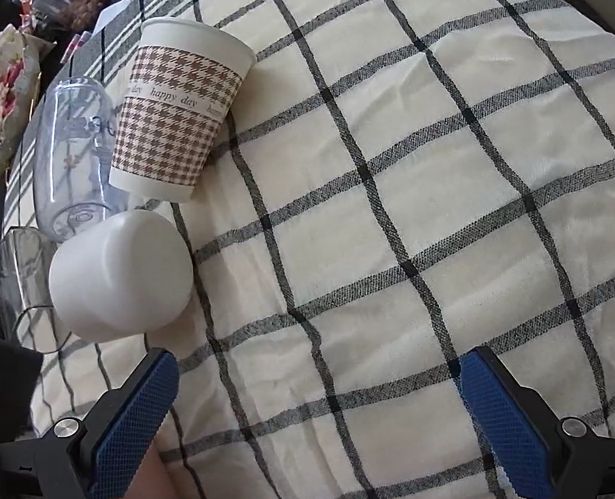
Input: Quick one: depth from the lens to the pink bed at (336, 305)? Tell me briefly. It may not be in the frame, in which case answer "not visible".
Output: not visible
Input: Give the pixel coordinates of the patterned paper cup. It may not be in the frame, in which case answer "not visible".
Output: (181, 112)
